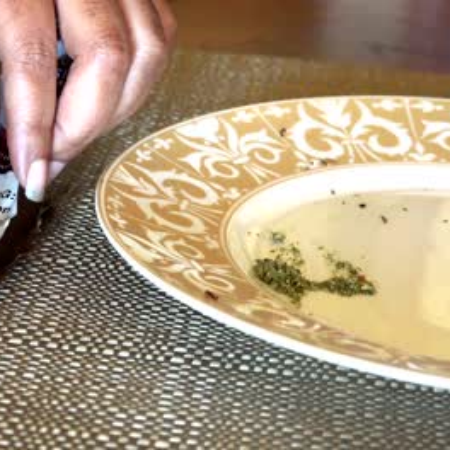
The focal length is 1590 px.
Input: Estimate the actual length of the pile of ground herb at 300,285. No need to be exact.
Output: It measures roughly 4 cm.
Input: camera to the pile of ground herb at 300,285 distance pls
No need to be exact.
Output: Estimated at 56 cm.
